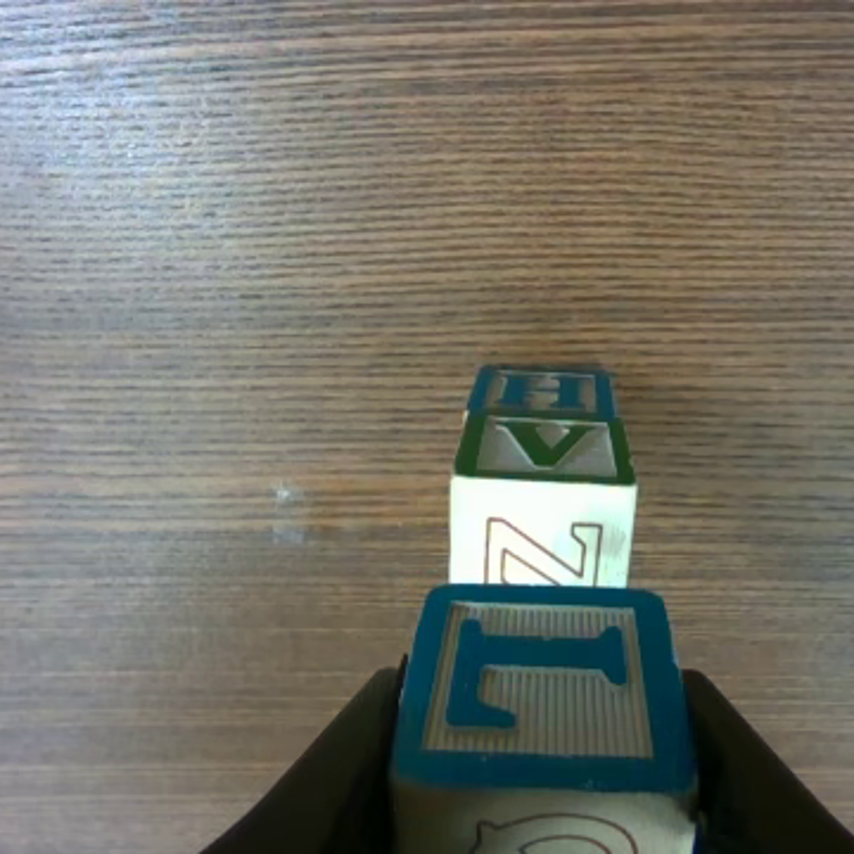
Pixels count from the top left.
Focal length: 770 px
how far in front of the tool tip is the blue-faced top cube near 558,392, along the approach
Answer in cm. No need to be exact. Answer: Approx. 7 centimeters
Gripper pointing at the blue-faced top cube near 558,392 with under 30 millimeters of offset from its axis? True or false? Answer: True
